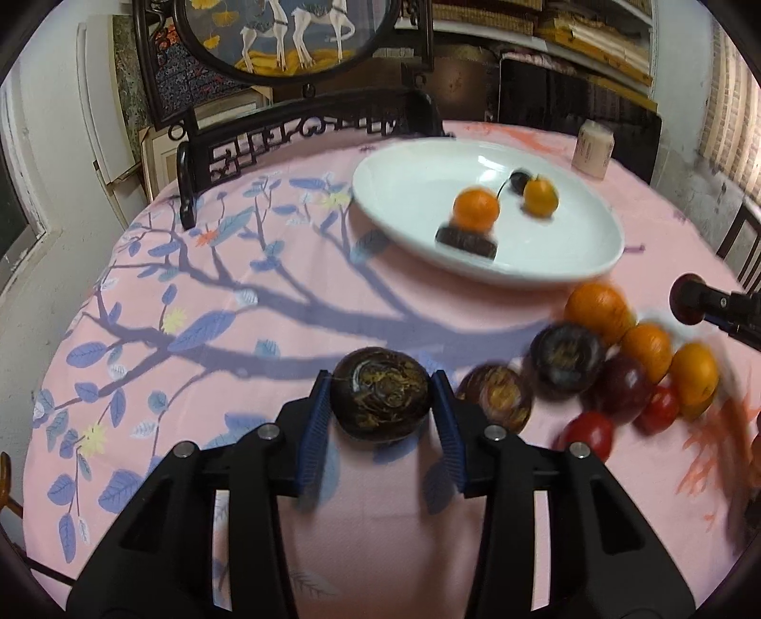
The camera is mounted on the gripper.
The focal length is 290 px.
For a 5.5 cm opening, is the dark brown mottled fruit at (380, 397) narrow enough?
yes
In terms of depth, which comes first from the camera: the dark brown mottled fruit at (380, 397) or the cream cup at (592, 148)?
the dark brown mottled fruit
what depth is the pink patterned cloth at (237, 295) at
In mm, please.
197 mm
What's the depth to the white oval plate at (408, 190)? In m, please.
0.275 m
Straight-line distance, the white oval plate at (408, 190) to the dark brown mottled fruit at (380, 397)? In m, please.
0.227 m
